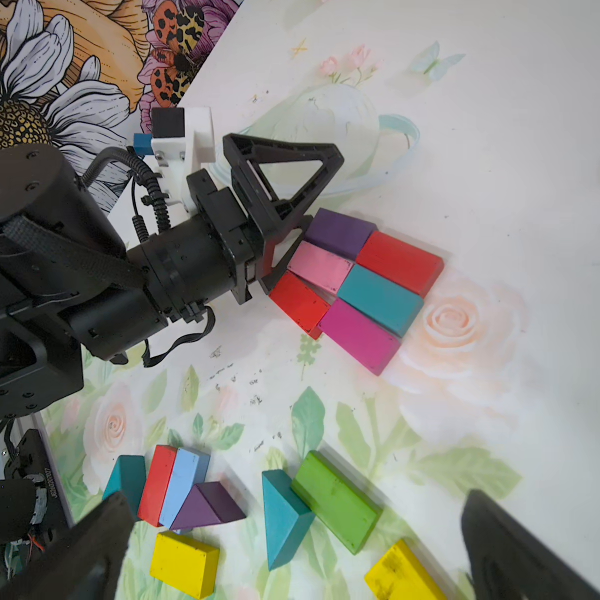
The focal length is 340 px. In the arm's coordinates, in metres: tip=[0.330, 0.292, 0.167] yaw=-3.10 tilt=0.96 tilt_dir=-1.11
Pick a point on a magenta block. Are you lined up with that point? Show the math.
Magenta block: at (358, 335)
Going straight down, the gripper lands at: (416, 479)
Error right in the image ≈ -0.028 m
Error up in the image ≈ 0.093 m
Image right, in the arm's axes = (cos(yaw), sin(yaw)) = (cos(-3.10), sin(-3.10)) = (-0.999, -0.042)
Image up, in the arm's axes = (-sin(yaw), cos(yaw)) = (0.042, -0.999)
Move = error right × image right + error up × image up = -0.028 × (-0.999, -0.042) + 0.093 × (0.042, -0.999) = (0.032, -0.092) m
Target = tip + move = (0.330, 0.292) + (0.032, -0.092) = (0.362, 0.200) m
Length of the move = √(0.032² + (-0.092)²) = 0.097 m
Lined up (within 0.02 m)? 0.097 ≥ 0.02, so no
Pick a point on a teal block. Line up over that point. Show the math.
Teal block: at (382, 298)
Going straight down, the gripper lands at: (416, 479)
Error right in the image ≈ -0.008 m
Error up in the image ≈ 0.117 m
Image right, in the arm's axes = (cos(yaw), sin(yaw)) = (cos(-3.10), sin(-3.10)) = (-0.999, -0.042)
Image up, in the arm's axes = (-sin(yaw), cos(yaw)) = (0.042, -0.999)
Move = error right × image right + error up × image up = -0.008 × (-0.999, -0.042) + 0.117 × (0.042, -0.999) = (0.013, -0.117) m
Target = tip + move = (0.330, 0.292) + (0.013, -0.117) = (0.343, 0.175) m
Length of the move = √(0.013² + (-0.117)²) = 0.118 m
Lined up to begin with (within 0.02 m)? 0.118 ≥ 0.02, so no
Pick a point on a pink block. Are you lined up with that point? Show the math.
Pink block: at (319, 266)
Going straight down, the gripper lands at: (416, 479)
Error right in the image ≈ -0.059 m
Error up in the image ≈ 0.157 m
Image right, in the arm's axes = (cos(yaw), sin(yaw)) = (cos(-3.10), sin(-3.10)) = (-0.999, -0.042)
Image up, in the arm's axes = (-sin(yaw), cos(yaw)) = (0.042, -0.999)
Move = error right × image right + error up × image up = -0.059 × (-0.999, -0.042) + 0.157 × (0.042, -0.999) = (0.066, -0.154) m
Target = tip + move = (0.330, 0.292) + (0.066, -0.154) = (0.396, 0.138) m
Length of the move = √(0.066² + (-0.154)²) = 0.168 m
Lined up (within 0.02 m)? 0.168 ≥ 0.02, so no
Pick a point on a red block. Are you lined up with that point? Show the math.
Red block: at (298, 303)
Going straight down, the gripper lands at: (416, 479)
Error right in the image ≈ -0.081 m
Error up in the image ≈ 0.128 m
Image right, in the arm's axes = (cos(yaw), sin(yaw)) = (cos(-3.10), sin(-3.10)) = (-0.999, -0.042)
Image up, in the arm's axes = (-sin(yaw), cos(yaw)) = (0.042, -0.999)
Move = error right × image right + error up × image up = -0.081 × (-0.999, -0.042) + 0.128 × (0.042, -0.999) = (0.086, -0.124) m
Target = tip + move = (0.330, 0.292) + (0.086, -0.124) = (0.416, 0.168) m
Length of the move = √(0.086² + (-0.124)²) = 0.151 m
Lined up (within 0.02 m)? 0.151 ≥ 0.02, so no
